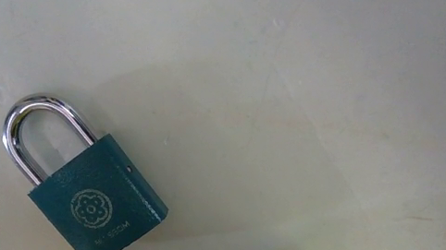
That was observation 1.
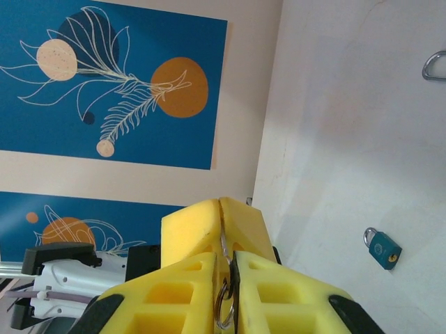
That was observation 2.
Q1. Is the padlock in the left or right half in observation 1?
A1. left

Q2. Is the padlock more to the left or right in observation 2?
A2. right

